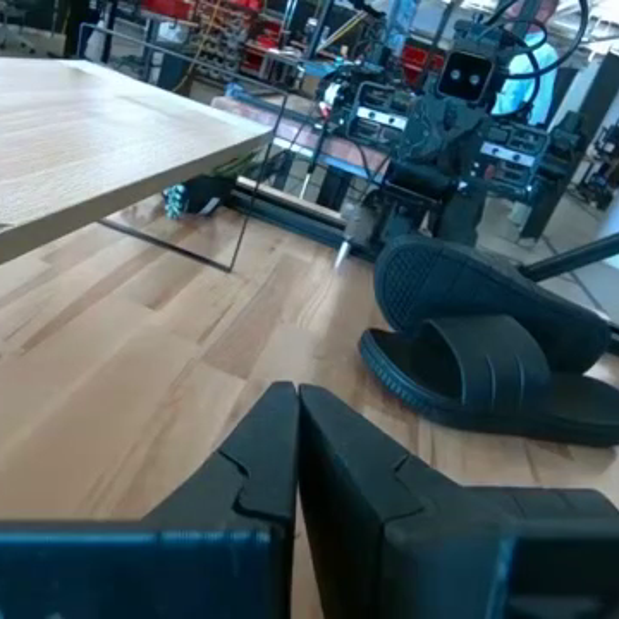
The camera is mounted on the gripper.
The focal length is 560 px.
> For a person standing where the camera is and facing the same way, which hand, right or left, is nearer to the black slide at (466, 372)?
right
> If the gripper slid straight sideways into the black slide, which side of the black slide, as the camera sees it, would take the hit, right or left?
left
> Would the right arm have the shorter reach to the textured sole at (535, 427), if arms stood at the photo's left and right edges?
yes
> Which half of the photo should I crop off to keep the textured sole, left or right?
left
